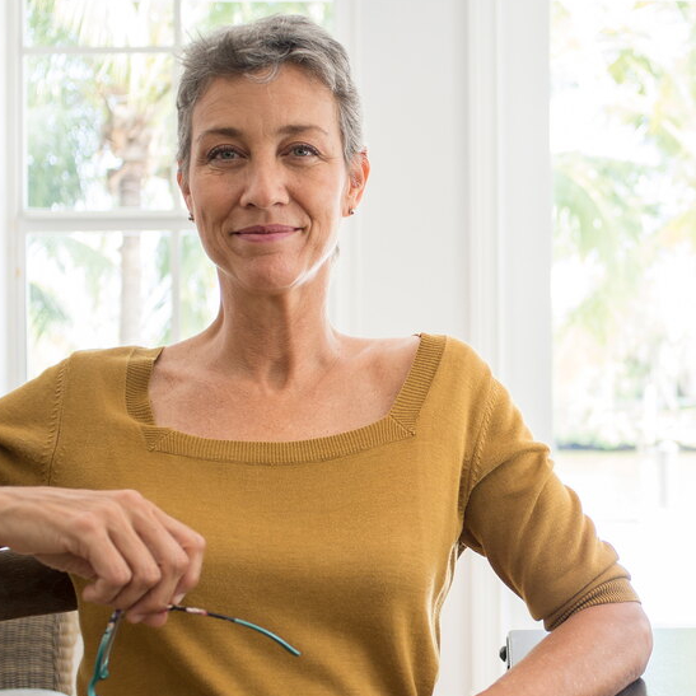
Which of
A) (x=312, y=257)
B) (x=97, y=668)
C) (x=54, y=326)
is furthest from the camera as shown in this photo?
(x=54, y=326)

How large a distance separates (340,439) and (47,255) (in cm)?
229

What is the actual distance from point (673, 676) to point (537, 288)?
2238mm

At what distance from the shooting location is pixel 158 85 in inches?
131

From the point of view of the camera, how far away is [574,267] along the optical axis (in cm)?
333

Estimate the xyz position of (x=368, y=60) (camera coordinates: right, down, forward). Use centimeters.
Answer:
(6, -79, 322)

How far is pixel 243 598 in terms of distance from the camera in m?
1.11

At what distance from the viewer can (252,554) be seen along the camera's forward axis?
3.68 feet

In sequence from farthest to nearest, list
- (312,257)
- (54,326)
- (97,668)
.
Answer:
(54,326), (312,257), (97,668)

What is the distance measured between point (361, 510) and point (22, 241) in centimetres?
238

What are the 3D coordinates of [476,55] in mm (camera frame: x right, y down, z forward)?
(351, -796, 3195)

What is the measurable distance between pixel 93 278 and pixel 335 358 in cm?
207

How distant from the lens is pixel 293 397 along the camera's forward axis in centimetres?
131

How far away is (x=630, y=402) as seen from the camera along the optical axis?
3297mm

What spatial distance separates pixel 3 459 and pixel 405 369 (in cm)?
46

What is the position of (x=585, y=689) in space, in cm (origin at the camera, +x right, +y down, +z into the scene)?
(21, 31, 103)

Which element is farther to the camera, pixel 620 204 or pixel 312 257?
pixel 620 204

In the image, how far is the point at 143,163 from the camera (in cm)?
333

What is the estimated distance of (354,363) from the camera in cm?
137

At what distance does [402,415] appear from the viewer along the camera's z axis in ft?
4.11

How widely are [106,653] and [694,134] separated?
2.85m

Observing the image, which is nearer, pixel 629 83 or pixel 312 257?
pixel 312 257

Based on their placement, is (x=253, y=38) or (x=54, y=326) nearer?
(x=253, y=38)
